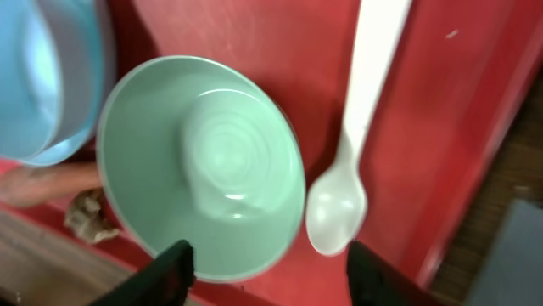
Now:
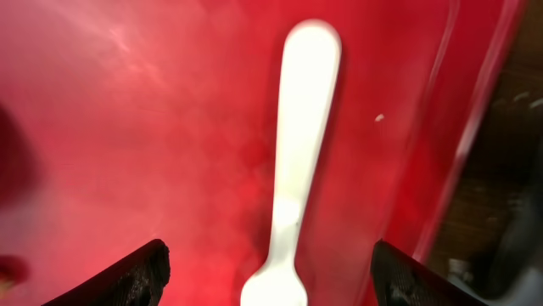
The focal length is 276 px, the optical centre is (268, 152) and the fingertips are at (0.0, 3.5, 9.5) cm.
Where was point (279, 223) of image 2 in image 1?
[348, 125]
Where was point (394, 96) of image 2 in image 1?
[472, 11]
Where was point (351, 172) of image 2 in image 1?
[419, 86]
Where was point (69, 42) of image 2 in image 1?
out of view
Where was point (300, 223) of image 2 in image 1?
[368, 128]
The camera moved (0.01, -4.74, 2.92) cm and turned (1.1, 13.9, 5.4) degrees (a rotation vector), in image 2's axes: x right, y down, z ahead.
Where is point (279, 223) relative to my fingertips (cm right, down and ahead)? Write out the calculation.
In image 1: (348, 125)
Lens distortion: small
Without the rotation = (348, 125) rotated by (-1.1, -13.9, -5.4) degrees = (276, 127)
Shift in y = 127 - 223 = -96 px
Pixels from centre = 127 - 152 = -25 px
Depth = (focal length * move down - pixels from centre * move ahead) / shift = (276 * (-4.74) - (-25) * 2.92) / (-96) = (-1308.24 - (-73)) / (-96) = -1235.24 / (-96) = 12.9 cm
Right of the camera = (x - centre x) * depth / focal length = (279 - 268) * 12.9 / 276 = 0.5 cm
Down from the camera = (y - centre y) * depth / focal length = (223 - 152) * 12.9 / 276 = 3.3 cm
Offset = (right, down, depth) - fingertips = (0.5, 3.3, 12.9) - (0.0, 3.5, 9.5) = (0.5, -0.2, 3.4) cm
Between the fingers? no
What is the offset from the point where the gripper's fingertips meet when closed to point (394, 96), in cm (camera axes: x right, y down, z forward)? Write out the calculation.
In image 1: (472, 11)
Lens distortion: small
Without the rotation = (472, 11) rotated by (-1.1, -13.9, -5.4) degrees = (370, 21)
Shift in y = 21 - 96 = -75 px
Pixels from centre = 21 - 152 = -131 px
Depth = (focal length * move down - pixels from centre * move ahead) / shift = (276 * (-4.74) - (-131) * 2.92) / (-75) = (-1308.24 - (-382.52)) / (-75) = -925.72 / (-75) = 12.3 cm
Right of the camera = (x - centre x) * depth / focal length = (394 - 268) * 12.3 / 276 = 5.6 cm
Down from the camera = (y - centre y) * depth / focal length = (96 - 152) * 12.3 / 276 = -2.5 cm
Offset = (right, down, depth) - fingertips = (5.6, -2.5, 12.3) - (0.0, 3.5, 9.5) = (5.6, -6.0, 2.8) cm
Between the fingers? no
